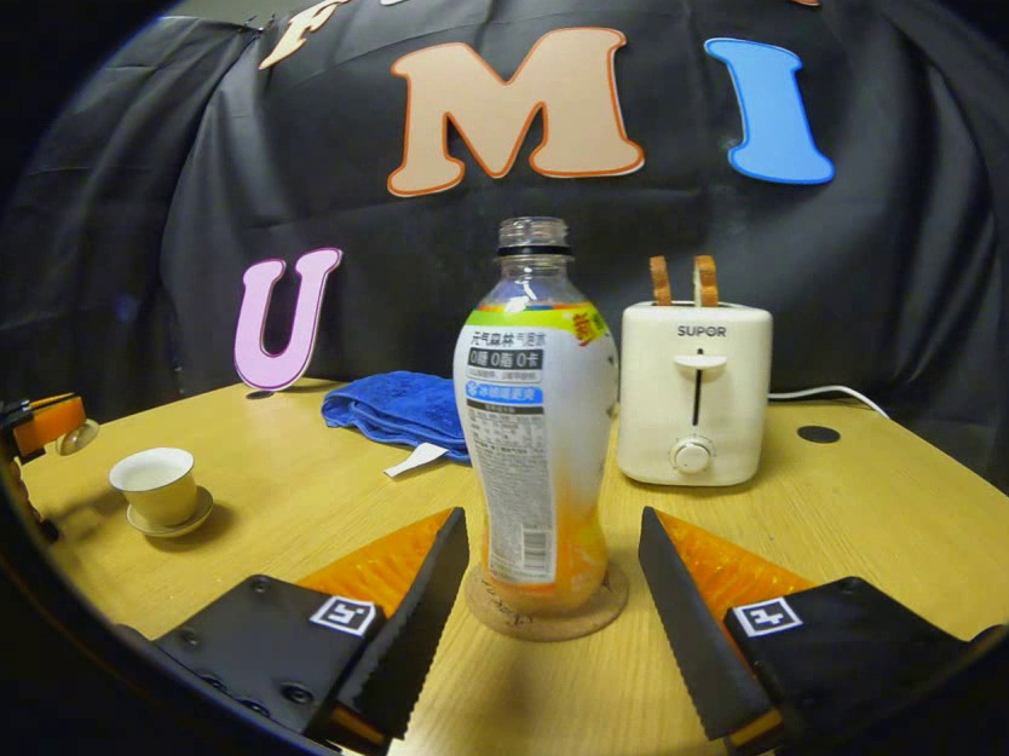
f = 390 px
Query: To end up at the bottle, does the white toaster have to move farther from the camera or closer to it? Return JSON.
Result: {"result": "closer"}
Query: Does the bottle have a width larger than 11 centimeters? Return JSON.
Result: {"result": false}
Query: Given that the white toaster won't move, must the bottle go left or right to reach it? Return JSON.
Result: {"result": "right"}
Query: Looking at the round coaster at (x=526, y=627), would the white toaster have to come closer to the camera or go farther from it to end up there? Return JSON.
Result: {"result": "closer"}
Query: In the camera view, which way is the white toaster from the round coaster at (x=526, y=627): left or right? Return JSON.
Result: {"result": "right"}
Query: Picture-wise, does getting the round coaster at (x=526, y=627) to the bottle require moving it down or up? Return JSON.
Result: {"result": "up"}
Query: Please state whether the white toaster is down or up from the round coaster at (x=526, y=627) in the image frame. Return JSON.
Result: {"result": "up"}
